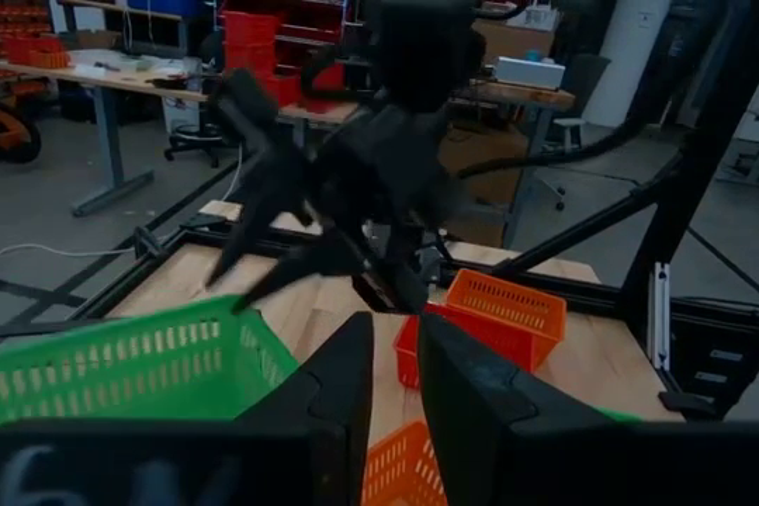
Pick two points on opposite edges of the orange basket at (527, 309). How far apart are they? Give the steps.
True size: about 15.7 cm
Opposite edges: (446, 301), (560, 339)
Apparent size = sqrt((560 - 446)^2 + (339 - 301)^2) = 120 px
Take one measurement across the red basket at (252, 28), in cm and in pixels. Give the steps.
True size: about 24.1 cm
Opposite edges: (225, 28), (277, 28)
Apparent size = 277 - 225 = 52 px
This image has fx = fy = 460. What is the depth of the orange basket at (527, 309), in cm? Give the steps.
Depth = focal length * true size / apparent size = 460 * 15.7 / 120 = 60.2 cm
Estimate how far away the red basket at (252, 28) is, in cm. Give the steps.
Depth = focal length * true size / apparent size = 460 * 24.1 / 52 = 213.2 cm
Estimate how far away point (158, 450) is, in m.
0.034
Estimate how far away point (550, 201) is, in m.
3.514
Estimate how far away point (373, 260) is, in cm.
28.4
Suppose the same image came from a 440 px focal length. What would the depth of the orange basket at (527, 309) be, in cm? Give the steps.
Depth = focal length * true size / apparent size = 440 * 15.7 / 120 = 57.6 cm
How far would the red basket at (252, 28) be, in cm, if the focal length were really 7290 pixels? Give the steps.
Depth = focal length * true size / apparent size = 7290 * 24.1 / 52 = 3378.6 cm
